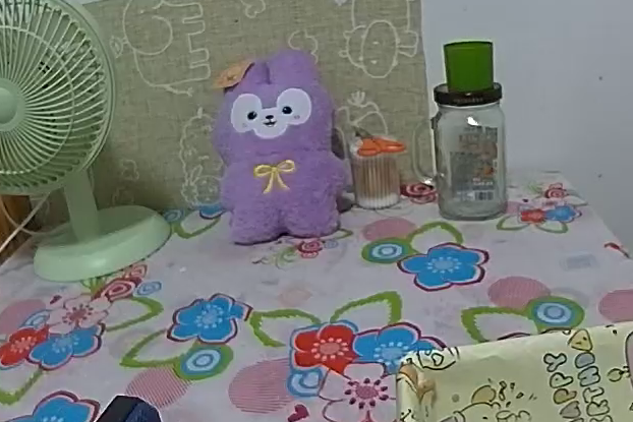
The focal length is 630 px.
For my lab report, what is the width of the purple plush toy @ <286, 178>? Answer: around 12.3 cm
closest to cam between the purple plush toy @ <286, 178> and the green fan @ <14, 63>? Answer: the green fan
